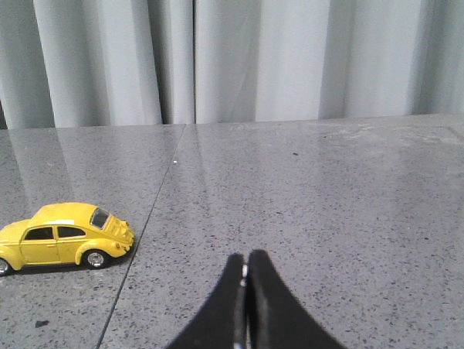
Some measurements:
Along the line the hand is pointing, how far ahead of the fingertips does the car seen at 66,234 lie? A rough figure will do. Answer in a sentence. The remaining forward travel before the fingers are even with the car seen at 66,234 is 15 centimetres.
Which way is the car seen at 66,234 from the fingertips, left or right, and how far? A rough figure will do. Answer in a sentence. To line the gripper up with the car seen at 66,234, it needs to move 13 centimetres left.
